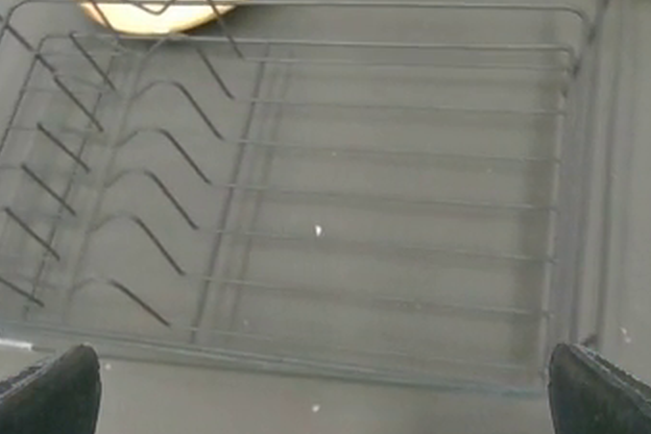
Query: How big is the gap between the gripper tips and the rack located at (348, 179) in m? Roughly is fine.
Result: 0.32 meters
